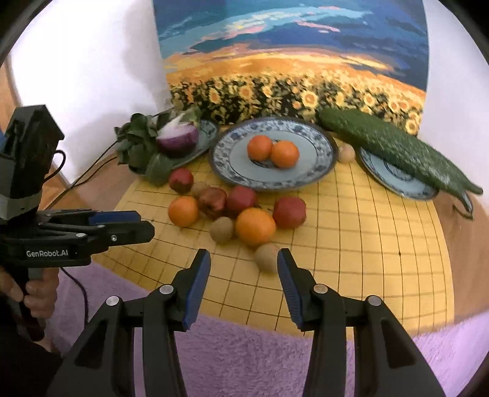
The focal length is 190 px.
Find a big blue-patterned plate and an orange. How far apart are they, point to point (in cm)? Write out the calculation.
Big blue-patterned plate: pixel (231, 163), depth ≈ 24.9 cm
Orange: pixel (255, 229), depth ≈ 15.5 cm
Difference across the image ≈ 8.1 cm
Depth difference = 24.9 - 15.5 = 9.4 cm
Distance = sqrt(difference across the image^2 + depth difference^2) = sqrt(8.1^2 + 9.4^2) = 12.4 cm
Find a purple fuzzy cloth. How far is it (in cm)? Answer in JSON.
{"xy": [225, 358], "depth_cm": 10.9}
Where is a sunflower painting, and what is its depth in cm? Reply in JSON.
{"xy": [241, 60], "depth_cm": 24.4}
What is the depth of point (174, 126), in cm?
25.3
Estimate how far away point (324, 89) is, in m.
0.241
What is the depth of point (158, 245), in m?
0.189
